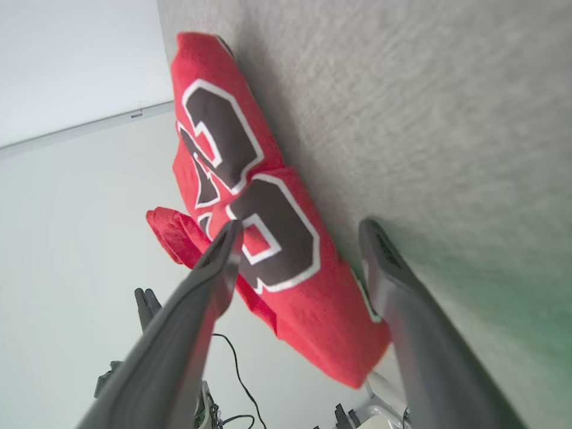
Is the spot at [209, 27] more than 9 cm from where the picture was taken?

yes

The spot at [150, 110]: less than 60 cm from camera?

no

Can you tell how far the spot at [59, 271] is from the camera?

84.9 cm

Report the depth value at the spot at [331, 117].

10.4 cm

